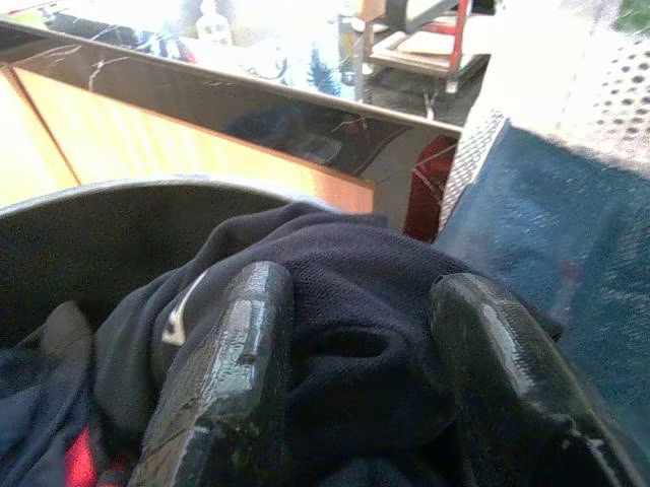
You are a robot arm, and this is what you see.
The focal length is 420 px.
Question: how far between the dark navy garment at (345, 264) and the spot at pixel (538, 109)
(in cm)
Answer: 20.9 cm

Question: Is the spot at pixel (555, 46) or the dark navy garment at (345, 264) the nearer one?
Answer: the dark navy garment at (345, 264)

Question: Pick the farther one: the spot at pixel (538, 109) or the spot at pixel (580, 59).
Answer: the spot at pixel (538, 109)

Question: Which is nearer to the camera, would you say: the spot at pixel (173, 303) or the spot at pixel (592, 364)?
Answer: the spot at pixel (173, 303)

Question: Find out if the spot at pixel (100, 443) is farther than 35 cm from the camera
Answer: no

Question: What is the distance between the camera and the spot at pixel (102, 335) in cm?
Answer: 23.4 cm

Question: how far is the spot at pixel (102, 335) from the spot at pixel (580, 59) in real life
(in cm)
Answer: 29.9 cm

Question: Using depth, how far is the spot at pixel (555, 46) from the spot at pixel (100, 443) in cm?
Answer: 30.8 cm

